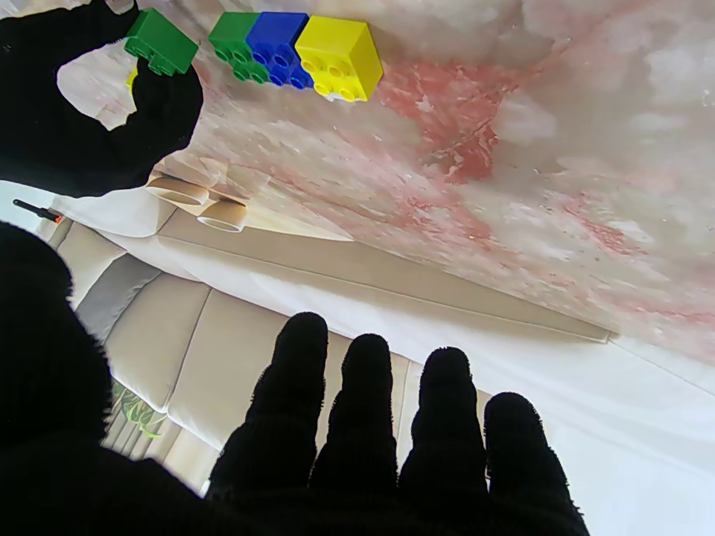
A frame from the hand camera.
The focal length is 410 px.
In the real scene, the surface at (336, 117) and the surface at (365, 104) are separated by 4 cm, point to point.
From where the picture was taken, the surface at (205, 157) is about 54 cm away.
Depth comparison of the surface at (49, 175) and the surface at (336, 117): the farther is the surface at (336, 117).
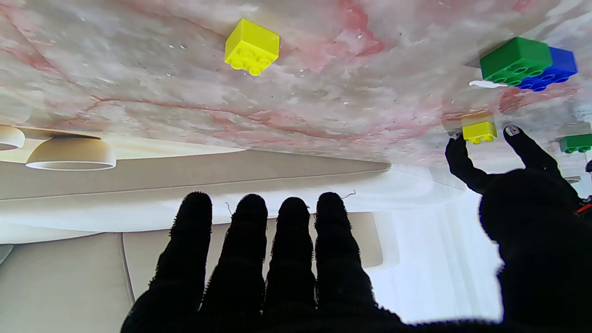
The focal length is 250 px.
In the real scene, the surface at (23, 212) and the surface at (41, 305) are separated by 15 cm, point to point.
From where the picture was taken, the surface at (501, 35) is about 19 cm away.
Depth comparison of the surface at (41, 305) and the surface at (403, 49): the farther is the surface at (41, 305).
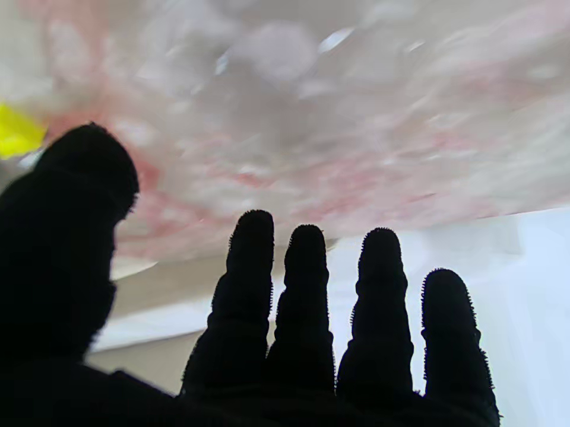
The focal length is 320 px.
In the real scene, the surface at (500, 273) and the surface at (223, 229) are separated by 40 cm, point to point.
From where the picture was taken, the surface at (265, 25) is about 18 cm away.
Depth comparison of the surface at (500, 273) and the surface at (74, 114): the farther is the surface at (500, 273).
